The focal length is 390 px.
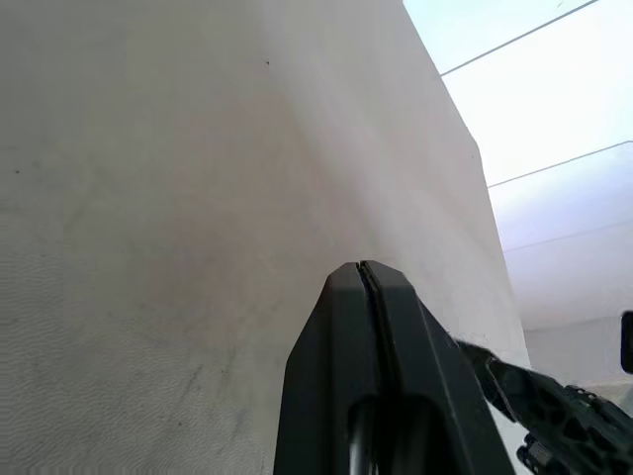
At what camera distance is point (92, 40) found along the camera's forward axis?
0.388 ft

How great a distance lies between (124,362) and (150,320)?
0.013 meters

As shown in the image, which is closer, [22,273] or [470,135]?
[22,273]

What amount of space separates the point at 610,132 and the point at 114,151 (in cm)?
91.0

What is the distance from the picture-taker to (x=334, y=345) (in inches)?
2.52

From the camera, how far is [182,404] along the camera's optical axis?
0.107 meters

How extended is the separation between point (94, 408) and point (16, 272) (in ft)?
0.118

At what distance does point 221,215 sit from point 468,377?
0.104 m

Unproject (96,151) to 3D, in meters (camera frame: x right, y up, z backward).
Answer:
(-0.063, 0.025, -0.109)

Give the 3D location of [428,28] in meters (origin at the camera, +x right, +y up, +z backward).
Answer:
(0.172, 0.332, -0.596)

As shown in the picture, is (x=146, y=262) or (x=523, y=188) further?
(x=523, y=188)

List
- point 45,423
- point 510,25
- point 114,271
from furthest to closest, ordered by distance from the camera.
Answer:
point 510,25, point 114,271, point 45,423

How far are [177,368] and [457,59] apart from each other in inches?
26.89

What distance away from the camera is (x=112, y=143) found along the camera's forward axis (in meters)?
0.114

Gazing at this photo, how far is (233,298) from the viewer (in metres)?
0.134

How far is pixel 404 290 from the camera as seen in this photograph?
76 millimetres

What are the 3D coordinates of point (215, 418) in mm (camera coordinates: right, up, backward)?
(-31, -53, -114)

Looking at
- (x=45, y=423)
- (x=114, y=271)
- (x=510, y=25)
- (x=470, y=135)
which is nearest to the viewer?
(x=45, y=423)

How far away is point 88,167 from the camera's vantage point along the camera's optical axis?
0.106 meters

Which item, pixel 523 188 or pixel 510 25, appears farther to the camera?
pixel 523 188

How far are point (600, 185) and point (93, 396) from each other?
997mm

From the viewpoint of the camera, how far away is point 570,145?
0.769 meters

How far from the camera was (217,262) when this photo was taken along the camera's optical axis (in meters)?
0.133
